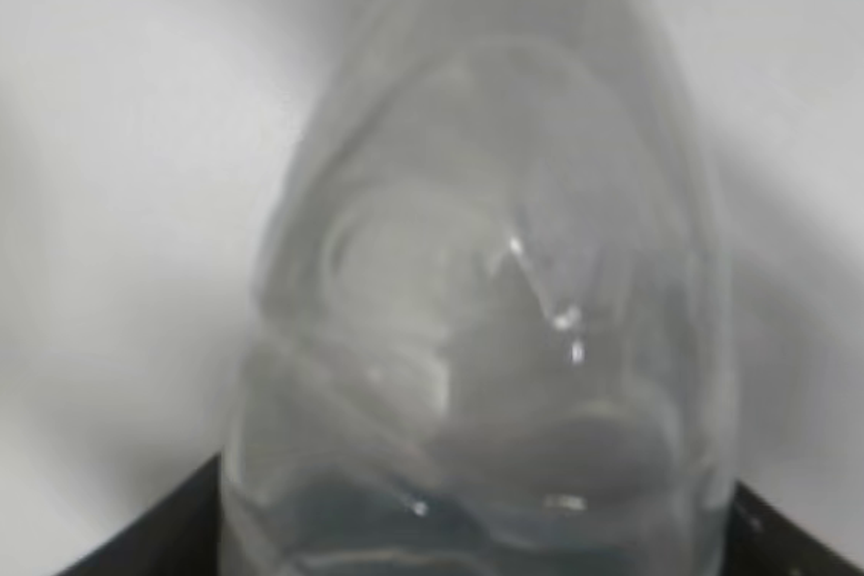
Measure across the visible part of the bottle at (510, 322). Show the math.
True size ≈ 7.0 cm
Endpoints: (261, 322), (728, 322)
Apparent size = 728 - 261 = 467 px
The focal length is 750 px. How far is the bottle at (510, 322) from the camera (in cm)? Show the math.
Depth = focal length × true size / apparent size = 750 × 7.0 / 467 = 11.2 cm
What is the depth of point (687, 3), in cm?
10.6
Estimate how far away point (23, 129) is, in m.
0.110
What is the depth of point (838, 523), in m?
0.129
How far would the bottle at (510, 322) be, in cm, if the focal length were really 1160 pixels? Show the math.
Depth = focal length × true size / apparent size = 1160 × 7.0 / 467 = 17.4 cm
